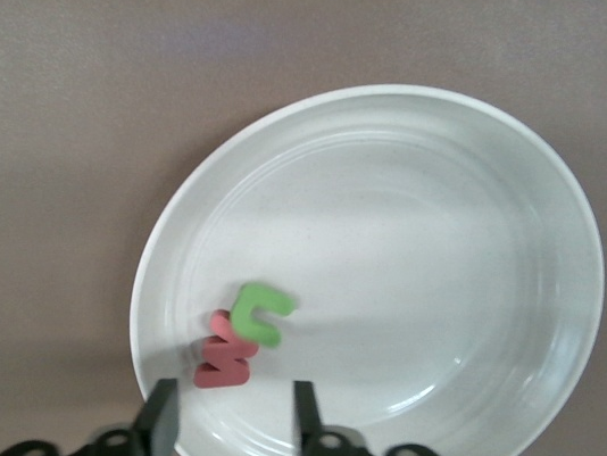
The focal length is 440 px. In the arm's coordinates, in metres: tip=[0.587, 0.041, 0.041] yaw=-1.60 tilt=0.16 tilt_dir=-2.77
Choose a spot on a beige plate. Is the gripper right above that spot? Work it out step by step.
Beige plate: pixel (468, 222)
Where the gripper would land: (236, 359)
Error right in the picture ≈ 0.101 m
Error up in the picture ≈ 0.060 m
Picture right, in the arm's axes = (cos(yaw), sin(yaw)) = (cos(-1.60), sin(-1.60)) = (-0.029, -1.000)
Picture up, in the arm's axes = (-sin(yaw), cos(yaw)) = (1.000, -0.029)
Move = error right * picture right + error up * picture up = 0.101 * (-0.029, -1.000) + 0.060 * (1.000, -0.029) = (0.057, -0.103) m
Goal = tip + move = (0.587, 0.041) + (0.057, -0.103) = (0.644, -0.062) m
Distance to move = sqrt(0.057^2 + (-0.103)^2) = 0.118 m
Lined up (within 0.02 m)? 0.118 >= 0.02, so no
